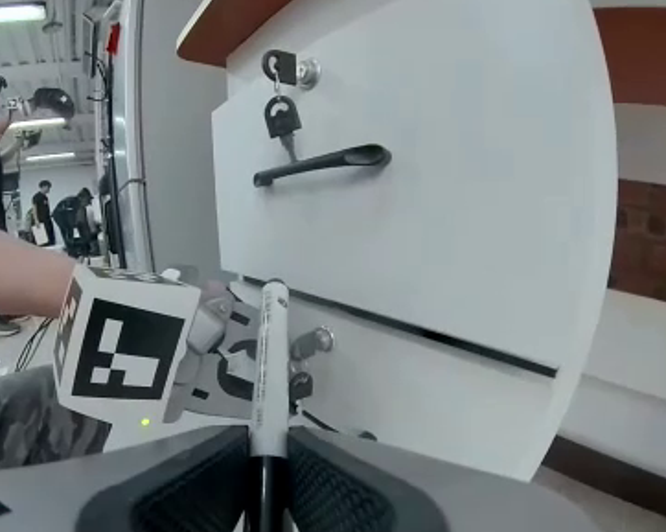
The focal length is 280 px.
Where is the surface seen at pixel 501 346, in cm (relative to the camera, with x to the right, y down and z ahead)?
(7.8, 3.5, 12.0)

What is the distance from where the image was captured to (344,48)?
151 mm

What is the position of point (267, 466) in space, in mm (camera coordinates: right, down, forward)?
(-23, 79, 91)

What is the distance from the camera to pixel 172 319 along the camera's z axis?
0.416ft

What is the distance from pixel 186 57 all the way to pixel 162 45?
93.4cm

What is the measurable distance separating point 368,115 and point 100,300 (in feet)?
0.55

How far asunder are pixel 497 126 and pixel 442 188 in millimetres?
37

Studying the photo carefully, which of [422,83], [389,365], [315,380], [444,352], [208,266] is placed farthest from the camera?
[208,266]

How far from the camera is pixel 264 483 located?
0.284 ft

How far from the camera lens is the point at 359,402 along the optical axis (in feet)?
0.66

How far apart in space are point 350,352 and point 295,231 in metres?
0.10

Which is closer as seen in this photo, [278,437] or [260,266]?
[278,437]

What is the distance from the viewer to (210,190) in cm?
103.8

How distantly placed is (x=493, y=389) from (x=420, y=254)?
0.08 meters

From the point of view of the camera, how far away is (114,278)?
104 mm

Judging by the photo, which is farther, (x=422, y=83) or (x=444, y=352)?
(x=444, y=352)

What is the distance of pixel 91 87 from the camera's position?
2.94 m

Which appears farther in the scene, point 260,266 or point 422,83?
point 260,266

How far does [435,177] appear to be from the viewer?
0.13 metres

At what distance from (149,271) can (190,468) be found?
1.05 meters

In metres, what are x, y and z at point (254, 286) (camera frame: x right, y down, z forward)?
(-0.077, 0.020, 0.269)

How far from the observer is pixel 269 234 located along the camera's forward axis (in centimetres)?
22.6

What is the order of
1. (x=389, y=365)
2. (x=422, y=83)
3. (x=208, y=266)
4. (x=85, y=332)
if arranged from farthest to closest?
(x=208, y=266) → (x=389, y=365) → (x=422, y=83) → (x=85, y=332)
